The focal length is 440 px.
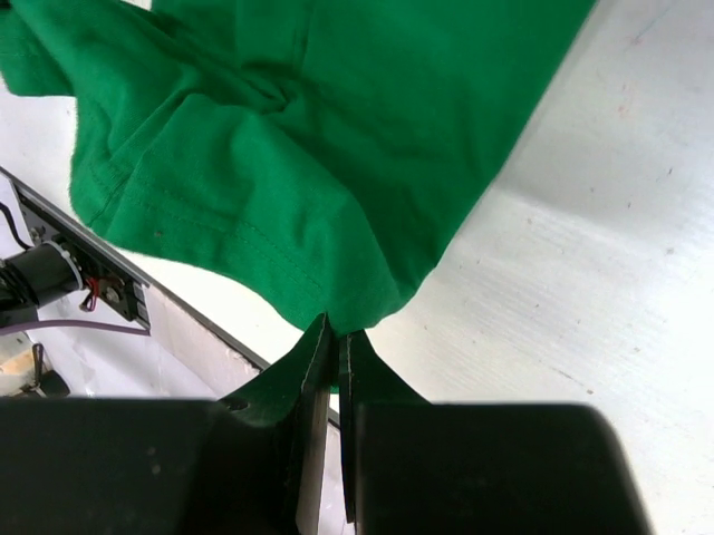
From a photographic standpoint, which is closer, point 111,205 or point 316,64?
point 111,205

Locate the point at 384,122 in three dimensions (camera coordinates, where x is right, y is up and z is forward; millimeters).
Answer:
(12, 70, 201)

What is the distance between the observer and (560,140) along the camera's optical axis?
0.557 ft

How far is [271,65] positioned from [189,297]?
25.6 cm

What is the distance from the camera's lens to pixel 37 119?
1.338 feet

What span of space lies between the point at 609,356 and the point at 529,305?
0.042 meters

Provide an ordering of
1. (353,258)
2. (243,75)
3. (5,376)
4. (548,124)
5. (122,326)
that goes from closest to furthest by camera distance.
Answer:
(353,258), (548,124), (243,75), (122,326), (5,376)

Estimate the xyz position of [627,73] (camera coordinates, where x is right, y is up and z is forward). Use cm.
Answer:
(9.3, 6.9, 14.8)

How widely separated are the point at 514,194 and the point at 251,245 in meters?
0.114

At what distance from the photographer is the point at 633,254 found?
0.175 meters

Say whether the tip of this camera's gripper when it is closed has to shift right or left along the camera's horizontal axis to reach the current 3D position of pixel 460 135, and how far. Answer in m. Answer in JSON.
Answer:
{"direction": "right", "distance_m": 0.050}

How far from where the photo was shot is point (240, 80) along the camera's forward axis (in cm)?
20.9

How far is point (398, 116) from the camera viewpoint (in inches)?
7.75

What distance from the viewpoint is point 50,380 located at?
0.874 m

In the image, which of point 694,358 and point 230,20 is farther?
point 230,20

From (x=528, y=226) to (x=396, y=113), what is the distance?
0.256ft

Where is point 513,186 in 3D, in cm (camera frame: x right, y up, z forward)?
(6.8, 3.8, 18.9)

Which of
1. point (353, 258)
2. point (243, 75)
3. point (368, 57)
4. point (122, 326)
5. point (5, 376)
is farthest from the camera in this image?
point (5, 376)

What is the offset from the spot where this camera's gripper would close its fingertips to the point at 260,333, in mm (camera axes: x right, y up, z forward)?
(-75, -33, 216)

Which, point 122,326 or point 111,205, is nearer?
point 111,205

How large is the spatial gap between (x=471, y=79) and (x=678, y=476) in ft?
0.694

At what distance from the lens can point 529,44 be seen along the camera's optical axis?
156 mm

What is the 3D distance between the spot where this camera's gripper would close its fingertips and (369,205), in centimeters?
7.9

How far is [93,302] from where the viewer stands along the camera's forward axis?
20.00 inches

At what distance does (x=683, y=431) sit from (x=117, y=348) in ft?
2.133

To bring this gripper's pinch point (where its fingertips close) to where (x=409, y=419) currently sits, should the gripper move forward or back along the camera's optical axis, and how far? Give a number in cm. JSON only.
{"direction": "back", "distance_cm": 11.6}

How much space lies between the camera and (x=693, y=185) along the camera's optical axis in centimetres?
15.3
